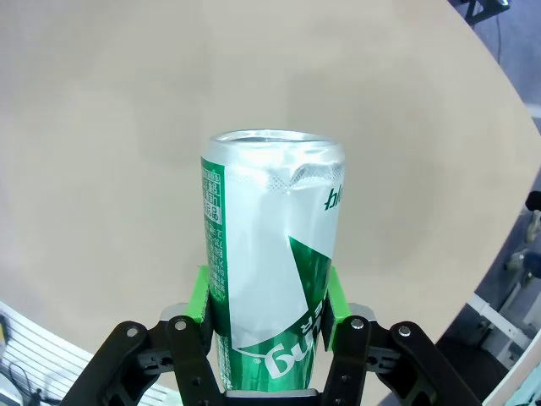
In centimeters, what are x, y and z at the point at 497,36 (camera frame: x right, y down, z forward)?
(118.5, -90.3, 109.2)

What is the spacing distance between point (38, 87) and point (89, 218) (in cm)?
14.2

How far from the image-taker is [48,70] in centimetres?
21.3

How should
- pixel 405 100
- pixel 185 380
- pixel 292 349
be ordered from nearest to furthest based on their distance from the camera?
1. pixel 185 380
2. pixel 292 349
3. pixel 405 100

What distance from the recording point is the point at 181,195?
10.68 inches

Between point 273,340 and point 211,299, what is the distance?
2.9cm

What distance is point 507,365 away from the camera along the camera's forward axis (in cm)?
164.3

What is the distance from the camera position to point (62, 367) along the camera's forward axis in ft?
1.485

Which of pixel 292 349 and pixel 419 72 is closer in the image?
pixel 292 349

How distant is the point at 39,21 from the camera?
0.638 feet

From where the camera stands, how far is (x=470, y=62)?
0.925 ft

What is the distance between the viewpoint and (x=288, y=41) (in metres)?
0.248

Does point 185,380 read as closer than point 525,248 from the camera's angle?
Yes

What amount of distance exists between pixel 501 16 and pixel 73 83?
1.904m

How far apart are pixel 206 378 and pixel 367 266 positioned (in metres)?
0.282

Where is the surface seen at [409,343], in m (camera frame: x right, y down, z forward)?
(0.046, 0.045, 0.088)

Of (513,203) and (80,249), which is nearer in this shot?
(80,249)

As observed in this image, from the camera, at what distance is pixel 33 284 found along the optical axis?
267 mm

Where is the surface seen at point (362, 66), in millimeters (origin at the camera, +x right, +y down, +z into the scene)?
(88, -139, 265)

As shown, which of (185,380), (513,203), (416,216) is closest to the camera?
(185,380)

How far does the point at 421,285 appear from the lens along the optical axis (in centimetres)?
35.1

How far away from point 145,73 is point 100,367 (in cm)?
24.0

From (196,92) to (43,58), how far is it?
16.4 centimetres
